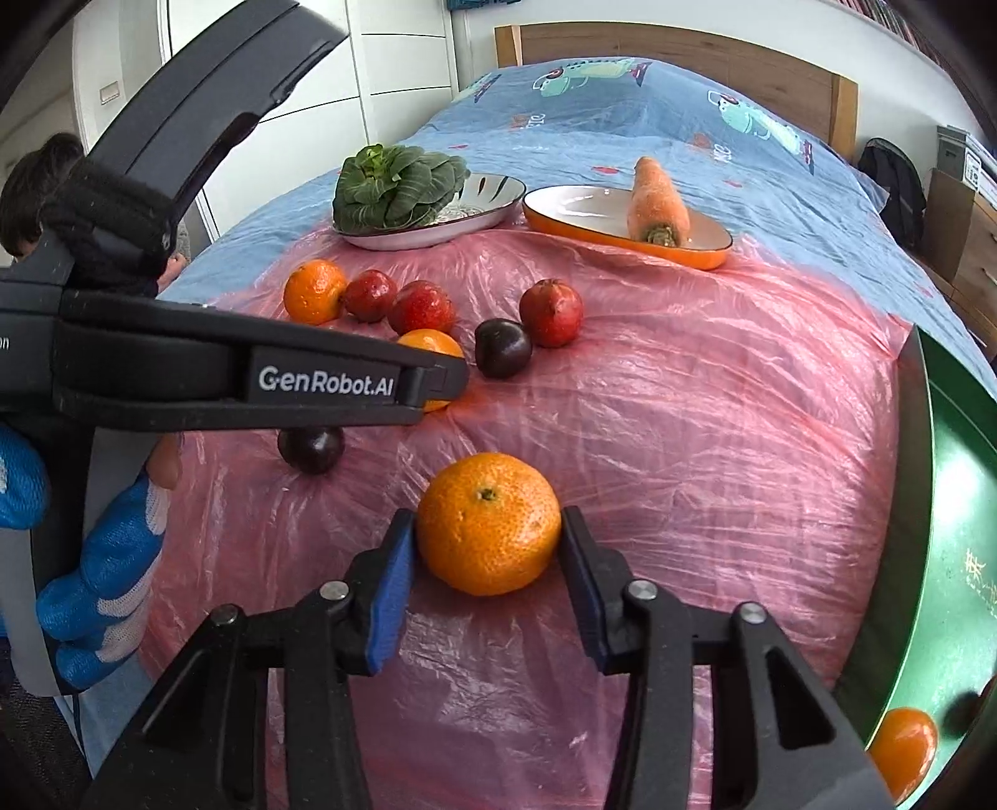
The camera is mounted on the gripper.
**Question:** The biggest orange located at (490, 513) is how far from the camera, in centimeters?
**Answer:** about 10.0 centimetres

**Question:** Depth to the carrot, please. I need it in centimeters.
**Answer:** about 22.0 centimetres

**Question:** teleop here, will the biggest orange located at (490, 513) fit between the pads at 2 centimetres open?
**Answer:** no

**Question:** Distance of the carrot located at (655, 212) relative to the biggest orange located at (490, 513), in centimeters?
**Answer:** about 23.8 centimetres

